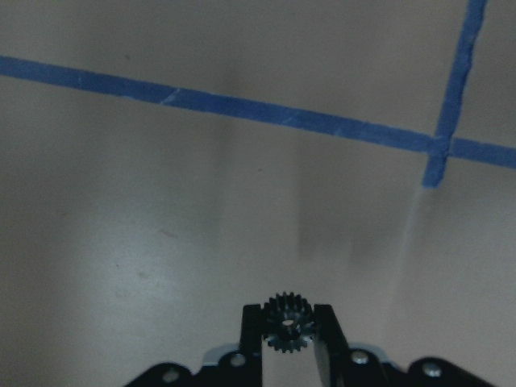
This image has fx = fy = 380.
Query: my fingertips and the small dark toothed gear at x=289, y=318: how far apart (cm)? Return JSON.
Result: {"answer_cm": 1.1}
